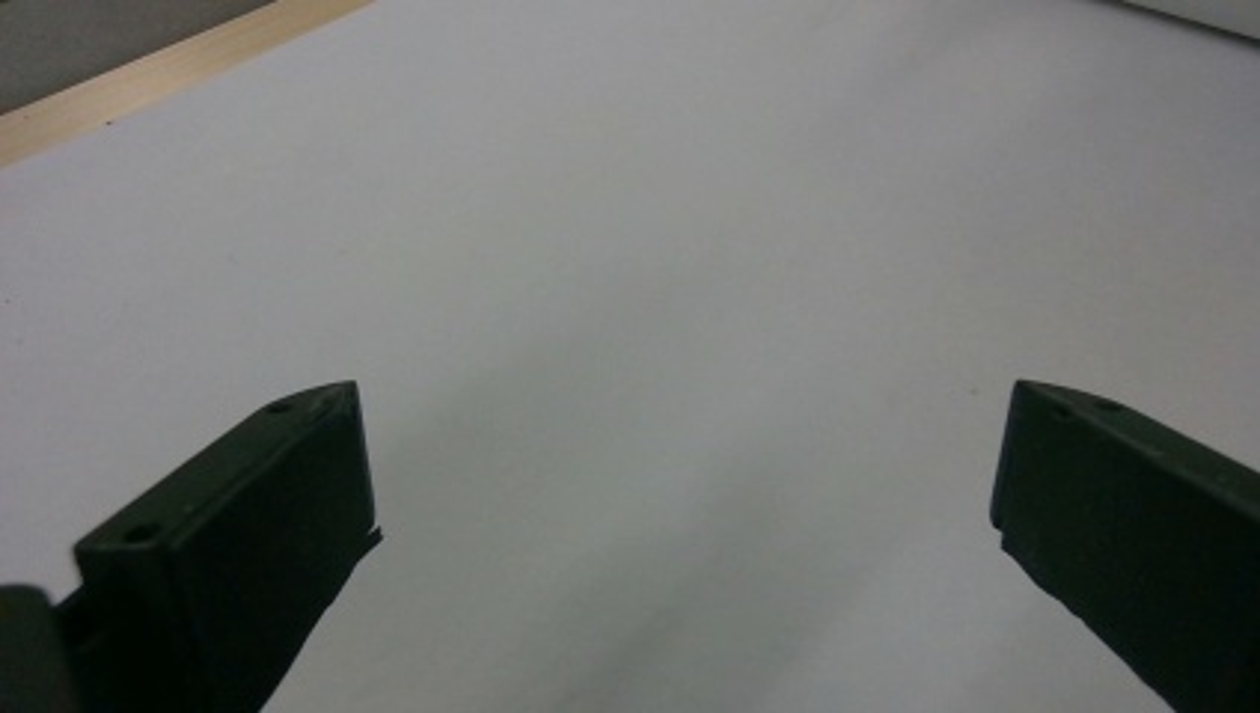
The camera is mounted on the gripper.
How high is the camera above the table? The camera is at 17 cm.
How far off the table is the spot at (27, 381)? Its height is 0 cm.
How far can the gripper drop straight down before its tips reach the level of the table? The drop is 8 cm.
